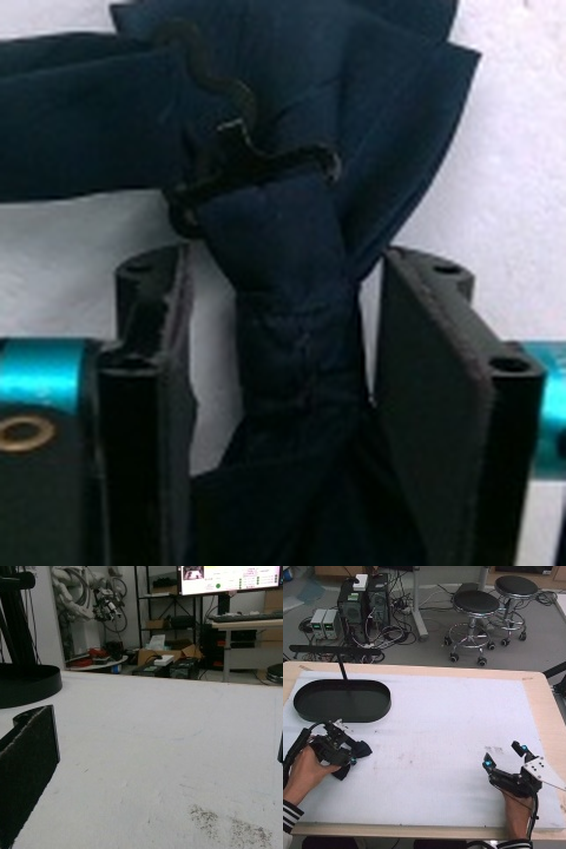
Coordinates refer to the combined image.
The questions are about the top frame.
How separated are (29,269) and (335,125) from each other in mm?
51

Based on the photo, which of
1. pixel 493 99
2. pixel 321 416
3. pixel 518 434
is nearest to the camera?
pixel 518 434

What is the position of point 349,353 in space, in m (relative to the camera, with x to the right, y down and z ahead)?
(0.008, 0.008, 0.094)

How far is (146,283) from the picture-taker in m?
0.088

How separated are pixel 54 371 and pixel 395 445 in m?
0.041

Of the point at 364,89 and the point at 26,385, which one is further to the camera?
the point at 364,89

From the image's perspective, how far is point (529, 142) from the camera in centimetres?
12.5

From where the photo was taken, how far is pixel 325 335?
0.300ft

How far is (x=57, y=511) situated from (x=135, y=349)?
0.020 m

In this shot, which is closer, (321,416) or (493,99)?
(321,416)

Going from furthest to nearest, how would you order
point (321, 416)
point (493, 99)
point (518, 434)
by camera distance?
point (493, 99) > point (321, 416) > point (518, 434)

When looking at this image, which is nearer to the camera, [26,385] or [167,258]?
[26,385]

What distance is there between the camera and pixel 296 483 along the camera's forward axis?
8.9cm

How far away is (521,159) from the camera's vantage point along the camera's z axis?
0.408 ft

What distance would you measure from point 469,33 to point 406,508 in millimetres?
76

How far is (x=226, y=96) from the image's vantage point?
9.0cm

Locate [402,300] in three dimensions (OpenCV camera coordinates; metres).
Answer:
(0.013, 0.002, 0.089)

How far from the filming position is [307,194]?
0.092m

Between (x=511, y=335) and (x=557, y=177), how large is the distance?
0.026 metres

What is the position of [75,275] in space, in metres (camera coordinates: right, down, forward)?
(-0.032, -0.001, 0.113)

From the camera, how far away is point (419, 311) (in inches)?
3.33

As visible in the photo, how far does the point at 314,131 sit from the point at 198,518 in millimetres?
47

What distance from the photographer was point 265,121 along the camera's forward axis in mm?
91
